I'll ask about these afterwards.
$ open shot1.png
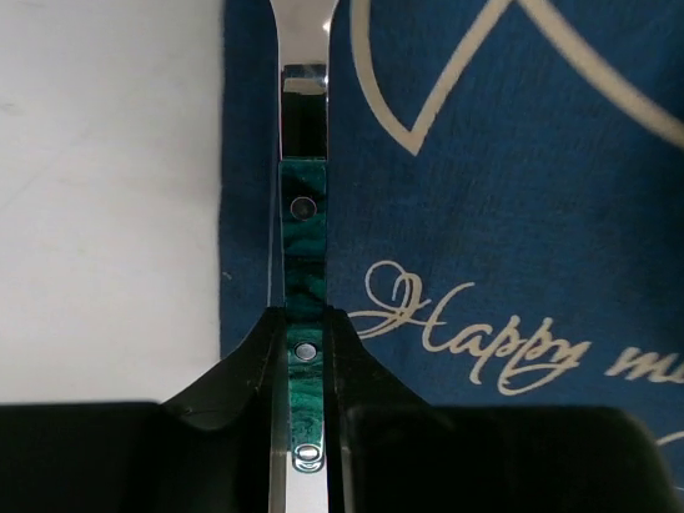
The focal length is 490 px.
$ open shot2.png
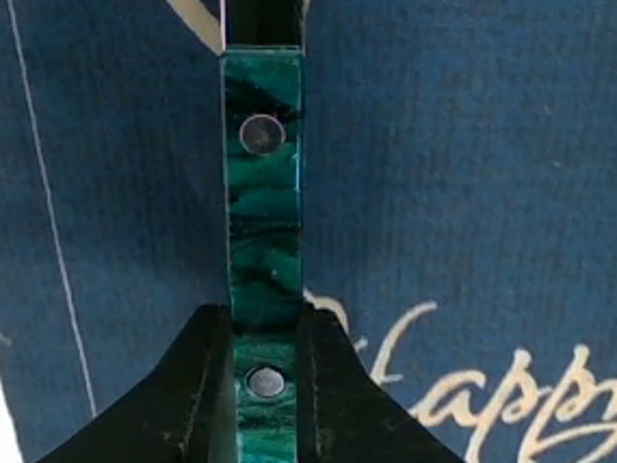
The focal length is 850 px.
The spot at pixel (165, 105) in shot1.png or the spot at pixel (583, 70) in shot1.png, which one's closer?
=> the spot at pixel (583, 70) in shot1.png
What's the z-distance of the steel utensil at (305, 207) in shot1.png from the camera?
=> 12.1 centimetres
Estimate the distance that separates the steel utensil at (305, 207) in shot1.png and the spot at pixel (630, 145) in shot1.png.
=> 9.0 centimetres
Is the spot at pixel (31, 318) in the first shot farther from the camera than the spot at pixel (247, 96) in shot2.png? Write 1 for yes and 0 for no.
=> 1
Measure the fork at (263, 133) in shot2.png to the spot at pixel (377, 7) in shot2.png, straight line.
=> 2.6 centimetres
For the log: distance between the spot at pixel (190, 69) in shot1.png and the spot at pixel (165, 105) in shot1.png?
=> 1.5 centimetres
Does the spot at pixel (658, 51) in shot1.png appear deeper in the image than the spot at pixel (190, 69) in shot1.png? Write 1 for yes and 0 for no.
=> 0
